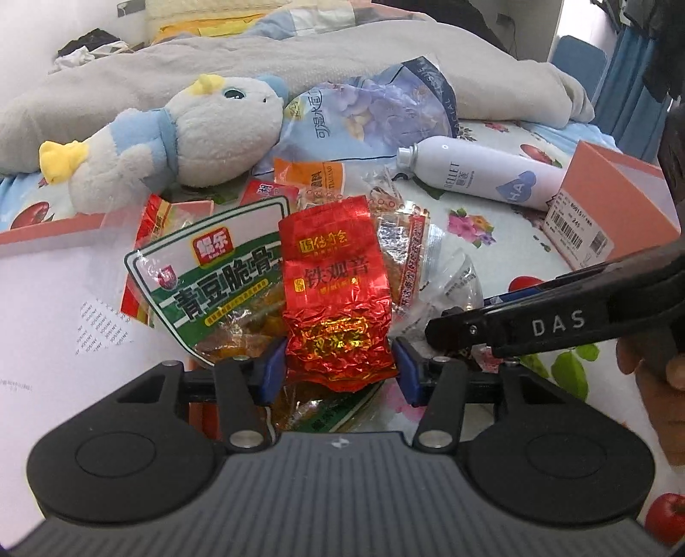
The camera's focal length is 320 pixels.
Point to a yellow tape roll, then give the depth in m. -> not in this picture
